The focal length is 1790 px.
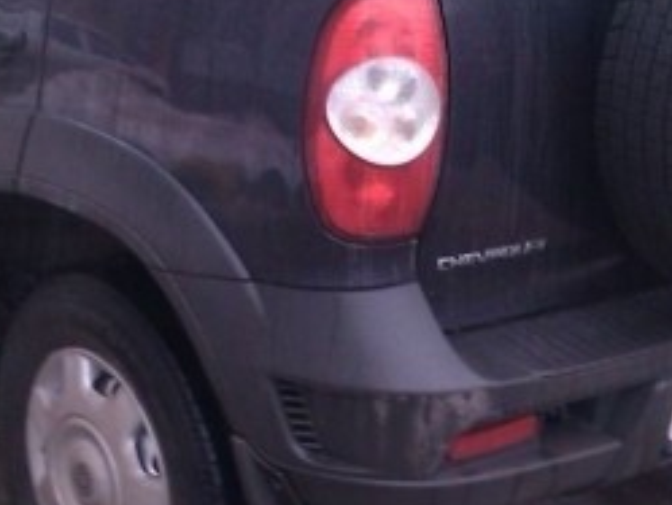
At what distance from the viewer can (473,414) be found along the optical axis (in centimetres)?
279

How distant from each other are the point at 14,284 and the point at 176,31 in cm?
90

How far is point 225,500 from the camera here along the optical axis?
3.04 m

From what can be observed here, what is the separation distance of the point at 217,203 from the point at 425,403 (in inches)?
18.1

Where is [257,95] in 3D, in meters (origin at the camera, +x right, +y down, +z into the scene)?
(-0.12, -0.24, 2.79)

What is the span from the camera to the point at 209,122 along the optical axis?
2.85m

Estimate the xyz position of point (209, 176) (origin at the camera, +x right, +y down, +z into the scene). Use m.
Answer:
(-0.20, -0.12, 2.86)

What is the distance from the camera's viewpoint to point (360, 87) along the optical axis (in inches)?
107

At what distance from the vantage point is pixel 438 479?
2831 millimetres

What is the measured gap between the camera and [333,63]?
2.72 m

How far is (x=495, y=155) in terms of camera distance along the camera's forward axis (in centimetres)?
287

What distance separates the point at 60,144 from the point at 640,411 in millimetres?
1088

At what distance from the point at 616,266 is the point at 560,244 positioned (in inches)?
5.3

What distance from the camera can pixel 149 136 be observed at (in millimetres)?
2956

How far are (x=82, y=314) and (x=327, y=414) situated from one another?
609 millimetres

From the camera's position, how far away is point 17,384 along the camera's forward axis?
3450mm

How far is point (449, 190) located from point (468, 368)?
28 centimetres

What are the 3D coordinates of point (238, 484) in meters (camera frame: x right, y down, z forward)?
(-0.16, 0.39, 3.06)
